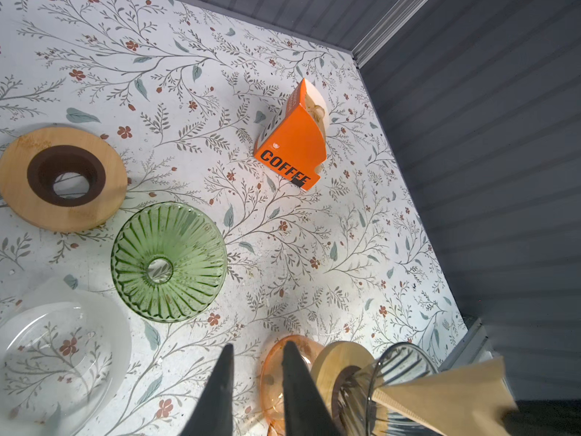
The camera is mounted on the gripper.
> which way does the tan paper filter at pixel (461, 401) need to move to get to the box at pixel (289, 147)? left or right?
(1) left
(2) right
1
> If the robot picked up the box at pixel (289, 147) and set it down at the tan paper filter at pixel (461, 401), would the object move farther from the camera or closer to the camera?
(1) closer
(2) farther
1
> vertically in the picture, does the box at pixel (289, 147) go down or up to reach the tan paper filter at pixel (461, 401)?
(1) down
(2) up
1
